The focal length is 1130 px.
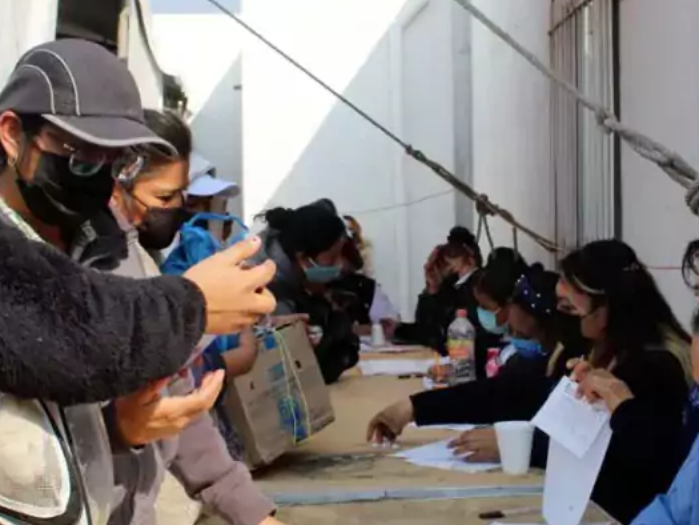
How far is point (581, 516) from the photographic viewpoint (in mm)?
2007

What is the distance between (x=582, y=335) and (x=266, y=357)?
2.93 ft

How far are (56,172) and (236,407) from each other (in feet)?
4.26

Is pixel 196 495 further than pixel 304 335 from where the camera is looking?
No

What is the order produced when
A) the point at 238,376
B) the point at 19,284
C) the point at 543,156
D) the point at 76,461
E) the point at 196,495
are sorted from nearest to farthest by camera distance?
1. the point at 19,284
2. the point at 76,461
3. the point at 196,495
4. the point at 238,376
5. the point at 543,156

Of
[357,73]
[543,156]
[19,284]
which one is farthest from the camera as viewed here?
[357,73]

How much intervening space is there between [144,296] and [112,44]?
3.81m

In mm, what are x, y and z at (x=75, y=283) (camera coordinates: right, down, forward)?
(-257, 19, 1078)

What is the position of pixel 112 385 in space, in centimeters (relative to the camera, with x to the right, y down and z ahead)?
(-23, 12, 110)

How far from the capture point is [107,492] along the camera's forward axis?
4.31 feet

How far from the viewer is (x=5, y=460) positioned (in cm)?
114

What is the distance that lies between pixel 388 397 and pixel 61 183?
8.61ft

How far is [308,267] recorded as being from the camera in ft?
14.0

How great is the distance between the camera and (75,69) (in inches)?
55.0

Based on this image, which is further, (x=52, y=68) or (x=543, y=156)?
(x=543, y=156)

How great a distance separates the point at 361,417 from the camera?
3.53m

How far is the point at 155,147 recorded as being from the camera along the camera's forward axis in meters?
1.74

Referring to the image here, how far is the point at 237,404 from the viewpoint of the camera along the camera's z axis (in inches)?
104

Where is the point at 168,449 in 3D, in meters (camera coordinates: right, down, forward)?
(-0.28, 0.29, 1.75)

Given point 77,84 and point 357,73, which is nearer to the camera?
point 77,84

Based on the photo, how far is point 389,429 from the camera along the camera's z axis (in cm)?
297

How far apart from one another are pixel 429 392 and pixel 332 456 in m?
0.37

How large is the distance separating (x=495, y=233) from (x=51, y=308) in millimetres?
7243
